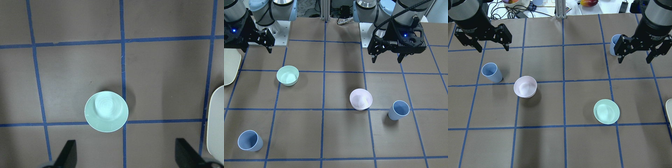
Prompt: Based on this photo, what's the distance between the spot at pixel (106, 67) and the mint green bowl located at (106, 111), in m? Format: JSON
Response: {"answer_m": 0.130}

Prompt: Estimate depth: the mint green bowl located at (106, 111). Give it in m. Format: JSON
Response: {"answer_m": 0.483}

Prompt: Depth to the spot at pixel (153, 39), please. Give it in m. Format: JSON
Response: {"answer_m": 0.433}

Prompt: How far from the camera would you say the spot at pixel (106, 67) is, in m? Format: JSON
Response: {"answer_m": 0.455}

